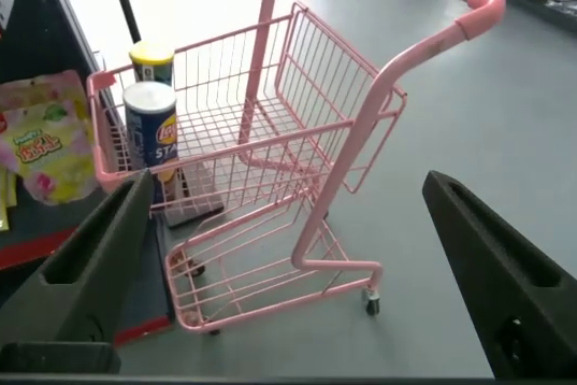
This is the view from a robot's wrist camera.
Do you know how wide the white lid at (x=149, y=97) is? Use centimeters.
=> 6.5
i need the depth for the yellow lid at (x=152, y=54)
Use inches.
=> 20.7
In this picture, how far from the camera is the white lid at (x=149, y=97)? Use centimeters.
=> 45.2
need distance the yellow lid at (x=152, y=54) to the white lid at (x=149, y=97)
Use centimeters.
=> 11.3
